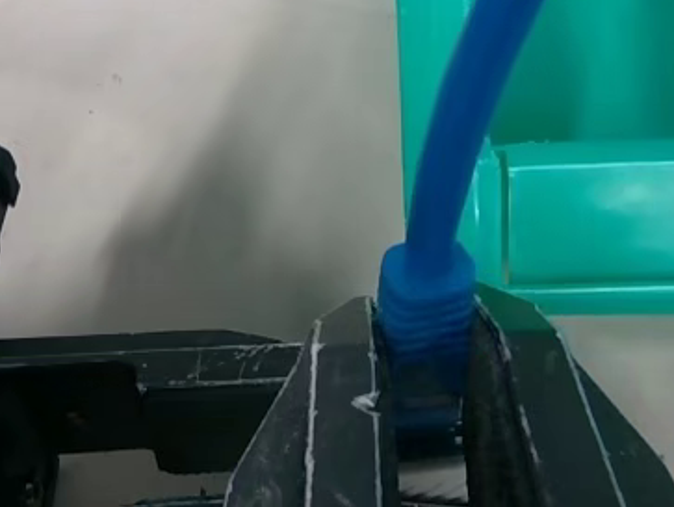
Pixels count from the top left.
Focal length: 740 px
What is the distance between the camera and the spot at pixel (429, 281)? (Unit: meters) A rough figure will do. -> Approx. 0.08 meters.
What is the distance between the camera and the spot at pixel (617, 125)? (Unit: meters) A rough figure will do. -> Approx. 0.16 meters.
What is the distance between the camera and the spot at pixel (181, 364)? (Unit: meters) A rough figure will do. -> Approx. 0.11 meters.
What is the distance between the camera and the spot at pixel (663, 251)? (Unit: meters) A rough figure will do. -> Approx. 0.11 meters.
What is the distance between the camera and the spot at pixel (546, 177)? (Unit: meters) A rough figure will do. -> Approx. 0.10 meters.
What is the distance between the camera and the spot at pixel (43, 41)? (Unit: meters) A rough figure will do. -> Approx. 0.19 meters.
